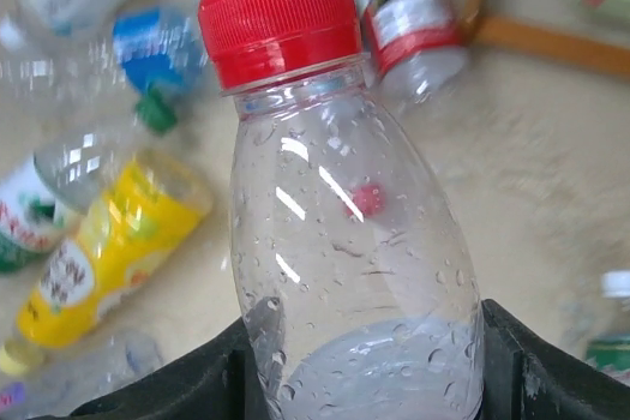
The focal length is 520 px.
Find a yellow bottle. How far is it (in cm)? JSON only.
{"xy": [148, 211], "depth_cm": 36.7}
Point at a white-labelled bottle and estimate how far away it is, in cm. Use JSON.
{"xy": [17, 222], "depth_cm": 39.0}
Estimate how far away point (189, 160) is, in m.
0.436
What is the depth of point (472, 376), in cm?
11.5
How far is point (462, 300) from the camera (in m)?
0.116
